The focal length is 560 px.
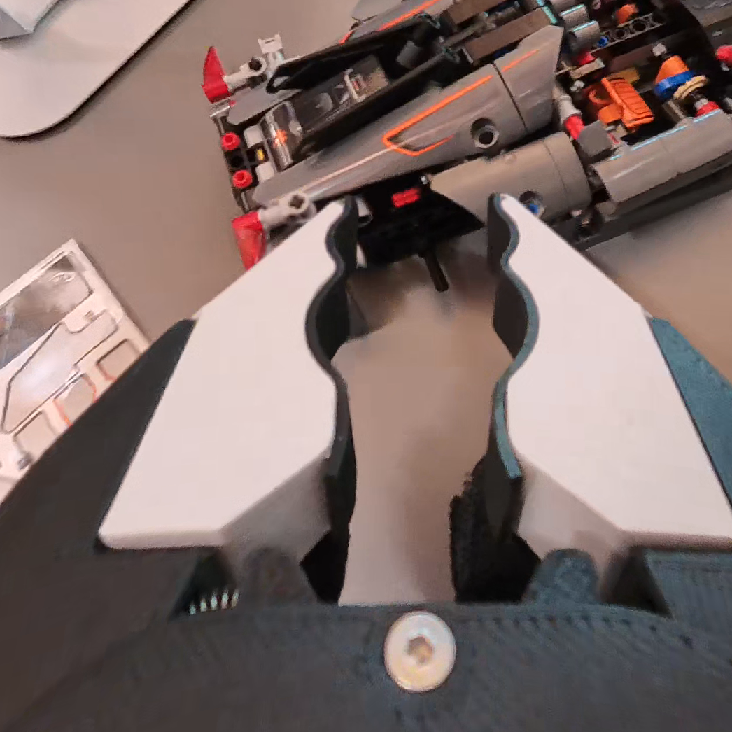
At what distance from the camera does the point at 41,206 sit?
0.252 meters

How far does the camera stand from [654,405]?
0.249 feet

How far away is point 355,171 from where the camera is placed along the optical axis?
17.0 cm

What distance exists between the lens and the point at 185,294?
227 mm

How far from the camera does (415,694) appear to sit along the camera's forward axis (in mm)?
53

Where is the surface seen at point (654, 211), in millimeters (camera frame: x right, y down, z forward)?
(103, -56, 184)

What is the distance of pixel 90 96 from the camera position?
0.264 metres

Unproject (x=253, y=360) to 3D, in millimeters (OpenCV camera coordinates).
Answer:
(-16, -2, 88)

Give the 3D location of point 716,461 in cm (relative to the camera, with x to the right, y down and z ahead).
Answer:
(4.4, 1.1, 6.9)

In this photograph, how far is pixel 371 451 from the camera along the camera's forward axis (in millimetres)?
199

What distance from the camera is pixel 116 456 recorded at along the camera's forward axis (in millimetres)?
78

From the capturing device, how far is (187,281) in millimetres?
229
